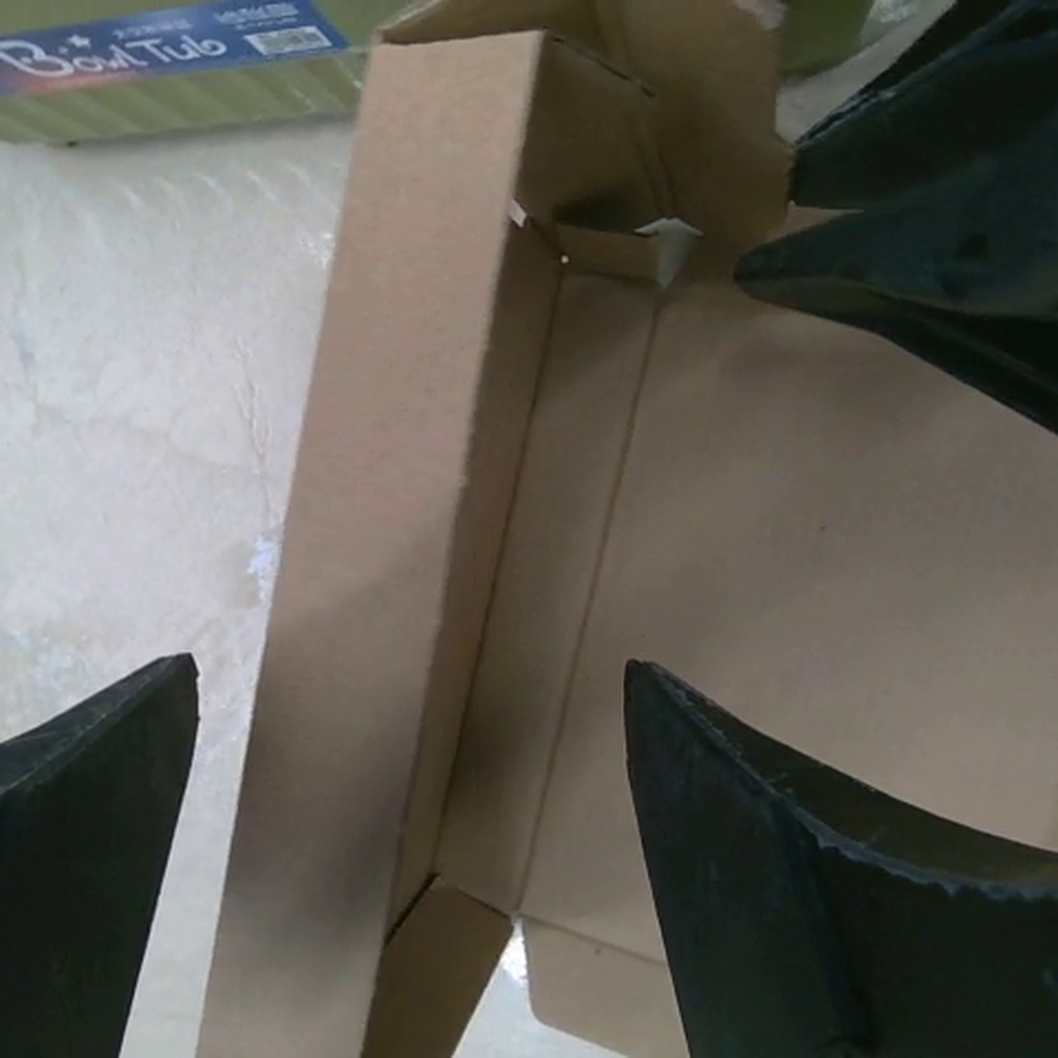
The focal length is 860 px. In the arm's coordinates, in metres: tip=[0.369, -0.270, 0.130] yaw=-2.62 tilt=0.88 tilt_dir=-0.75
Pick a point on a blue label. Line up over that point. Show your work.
Blue label: pixel (115, 45)
Spot straight below the gripper: (407, 677)
Gap right in the picture ≈ -0.085 m
Gap up in the picture ≈ 0.138 m
Picture right, in the arm's axes = (cos(yaw), sin(yaw)) = (cos(-2.62), sin(-2.62)) = (-0.867, -0.498)
Picture up, in the arm's axes = (-sin(yaw), cos(yaw)) = (0.498, -0.867)
Move = gap right × picture right + gap up × picture up = -0.085 × (-0.867, -0.498) + 0.138 × (0.498, -0.867) = (0.142, -0.077) m
New position = tip + move = (0.369, -0.270) + (0.142, -0.077) = (0.511, -0.347) m
Length of the move = √(0.142² + (-0.077)²) = 0.162 m
Lined up before the move (within 0.02 m)? 0.162 ≥ 0.02, so no
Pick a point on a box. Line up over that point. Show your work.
Box: pixel (576, 468)
Spot straight below the gripper: (407, 677)
Gap right in the picture ≈ 0.007 m
Gap up in the picture ≈ 0.044 m
Picture right, in the arm's axes = (cos(yaw), sin(yaw)) = (cos(-2.62), sin(-2.62)) = (-0.867, -0.498)
Picture up, in the arm's axes = (-sin(yaw), cos(yaw)) = (0.498, -0.867)
Move = gap right × picture right + gap up × picture up = 0.007 × (-0.867, -0.498) + 0.044 × (0.498, -0.867) = (0.016, -0.042) m
New position = tip + move = (0.369, -0.270) + (0.016, -0.042) = (0.385, -0.312) m
Length of the move = √(0.016² + (-0.042)²) = 0.045 m
Lined up before the move (within 0.02 m)? 0.045 ≥ 0.02, so no
